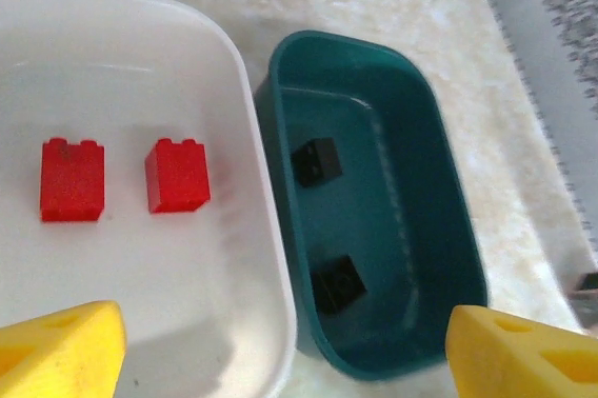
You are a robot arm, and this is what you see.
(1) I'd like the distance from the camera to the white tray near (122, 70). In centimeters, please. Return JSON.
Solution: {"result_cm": 28.9}
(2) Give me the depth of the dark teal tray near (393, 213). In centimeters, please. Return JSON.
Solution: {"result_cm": 37.4}
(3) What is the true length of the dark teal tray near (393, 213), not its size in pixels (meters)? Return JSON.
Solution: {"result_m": 0.240}
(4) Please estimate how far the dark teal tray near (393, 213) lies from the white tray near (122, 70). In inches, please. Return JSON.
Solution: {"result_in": 9.9}
